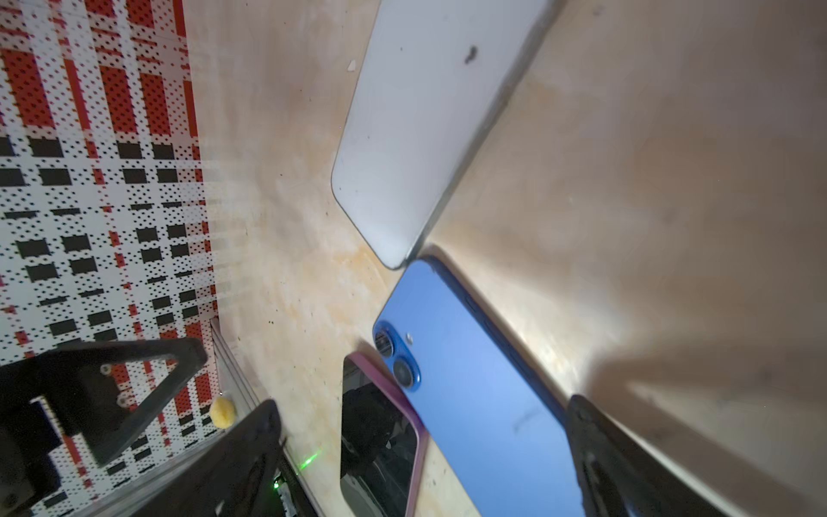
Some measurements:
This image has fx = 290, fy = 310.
If both were the same real size, which would look smaller in the photo: the white phone seen at 449,54 or the pink-edged phone seen at 383,429?
the pink-edged phone

If you cropped rows off the top of the photo one at a time, which of the pink-edged phone seen at 383,429 or the white phone seen at 449,54 would disappear first?
the white phone

Moving straight at a fixed speed, which of the white phone seen at 449,54 or the pink-edged phone seen at 383,429 would take the camera more seconds to touch?
the pink-edged phone

